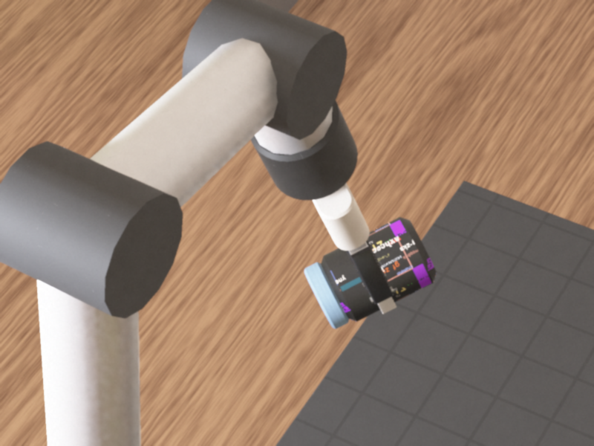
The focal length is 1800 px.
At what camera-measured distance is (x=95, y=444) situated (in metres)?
1.118

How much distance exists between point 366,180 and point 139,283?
2244mm

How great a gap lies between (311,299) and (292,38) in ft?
6.265

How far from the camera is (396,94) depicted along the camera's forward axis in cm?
341.8

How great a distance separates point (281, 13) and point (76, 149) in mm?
2172

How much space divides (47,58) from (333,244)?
0.747m

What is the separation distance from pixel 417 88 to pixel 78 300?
2.432m

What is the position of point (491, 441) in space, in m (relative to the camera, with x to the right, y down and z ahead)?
(0.187, 0.209, 1.734)

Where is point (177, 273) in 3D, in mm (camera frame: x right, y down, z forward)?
(-208, 87, 3123)

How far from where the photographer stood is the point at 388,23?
355.8cm

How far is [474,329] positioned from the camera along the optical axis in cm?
182.9

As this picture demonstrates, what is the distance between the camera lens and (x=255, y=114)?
3.779ft

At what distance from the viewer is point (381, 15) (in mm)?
3574

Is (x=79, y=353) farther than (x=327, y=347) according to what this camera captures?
No

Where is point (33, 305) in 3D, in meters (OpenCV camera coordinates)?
(-0.450, 0.140, 3.082)

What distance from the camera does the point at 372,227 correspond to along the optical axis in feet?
10.448

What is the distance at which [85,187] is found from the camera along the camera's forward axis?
101.2cm

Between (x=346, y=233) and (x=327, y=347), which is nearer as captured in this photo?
(x=346, y=233)

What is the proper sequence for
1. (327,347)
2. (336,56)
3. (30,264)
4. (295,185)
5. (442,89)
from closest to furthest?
1. (30,264)
2. (336,56)
3. (295,185)
4. (327,347)
5. (442,89)

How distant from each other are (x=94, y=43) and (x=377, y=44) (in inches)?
21.84

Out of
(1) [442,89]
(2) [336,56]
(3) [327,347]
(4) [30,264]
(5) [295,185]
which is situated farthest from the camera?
(1) [442,89]

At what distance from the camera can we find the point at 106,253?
993 mm

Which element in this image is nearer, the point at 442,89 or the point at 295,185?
the point at 295,185
